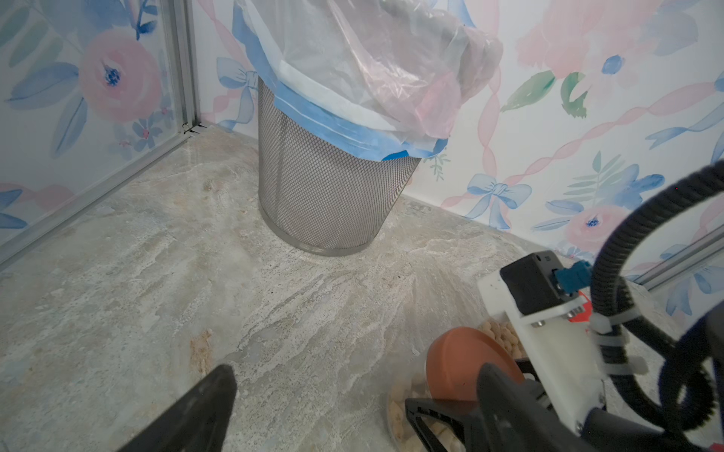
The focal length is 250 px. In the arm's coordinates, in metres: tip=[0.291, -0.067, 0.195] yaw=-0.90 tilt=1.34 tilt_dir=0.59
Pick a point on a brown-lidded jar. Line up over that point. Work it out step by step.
Brown-lidded jar: pixel (464, 362)
Spot straight below the gripper: below the picture
Error right in the picture ≈ 0.116 m
Error up in the picture ≈ 0.050 m
Picture right, in the arm's axes = (cos(yaw), sin(yaw)) = (cos(-0.90), sin(-0.90)) = (0.622, -0.783)
Picture up, in the arm's axes = (-sin(yaw), cos(yaw)) = (0.783, 0.622)
Move = error right × picture right + error up × picture up = 0.116 × (0.622, -0.783) + 0.050 × (0.783, 0.622) = (0.111, -0.060) m
Target = tip + move = (0.291, -0.067) + (0.111, -0.060) = (0.402, -0.127) m
Length of the move = √(0.111² + (-0.060)²) = 0.126 m
Already lined up (within 0.02 m)? 0.126 ≥ 0.02, so no
